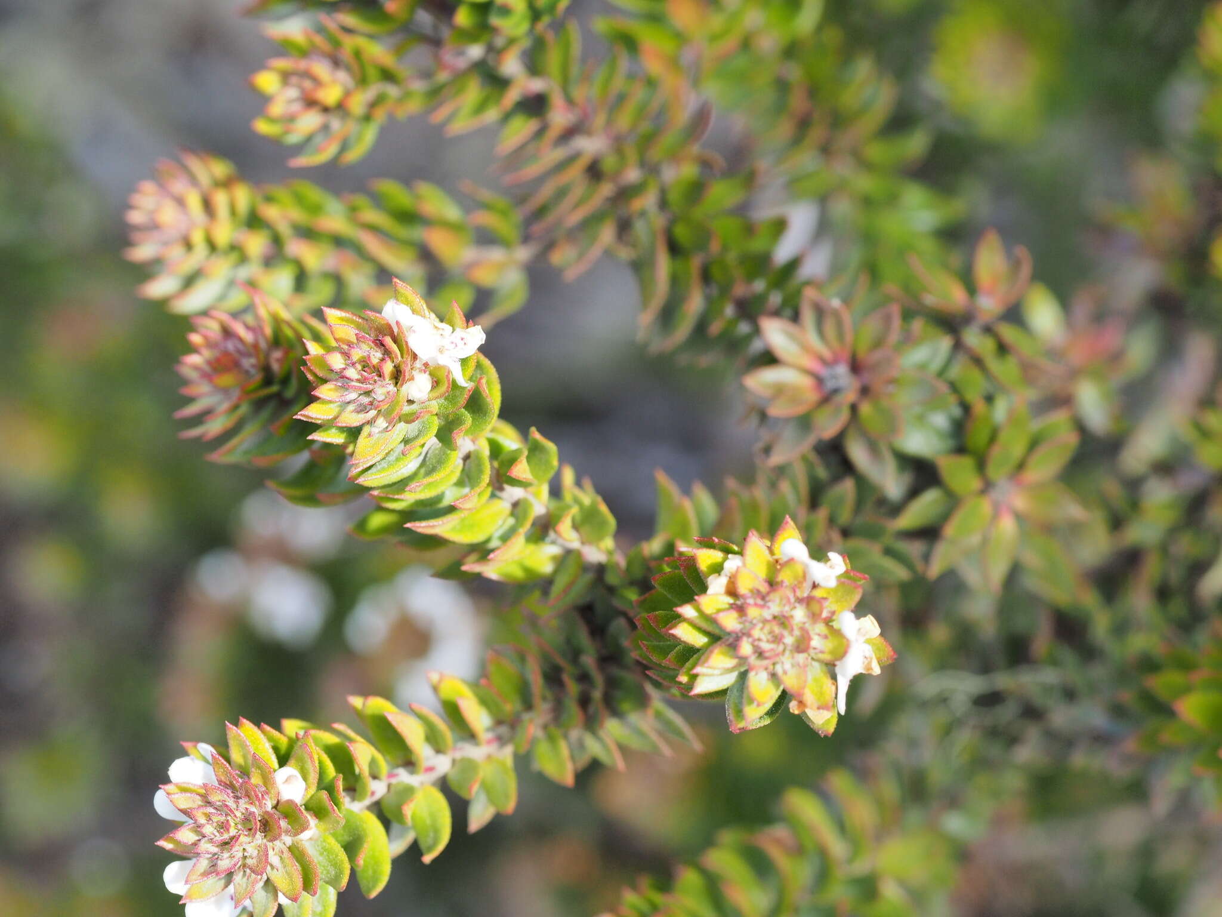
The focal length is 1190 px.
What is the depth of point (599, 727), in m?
0.162
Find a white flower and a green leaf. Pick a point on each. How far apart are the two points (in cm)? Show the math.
White flower: pixel (854, 652), depth ≈ 12.8 cm
Green leaf: pixel (366, 849), depth ≈ 14.3 cm
Offset across the image ≈ 6.1 cm
Depth offset = 14.3 - 12.8 = 1.5 cm
Distance = √(offset across the image² + depth offset²) = √(6.1² + 1.5²) = 6.3 cm
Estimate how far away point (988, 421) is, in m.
0.180
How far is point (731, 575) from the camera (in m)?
0.130
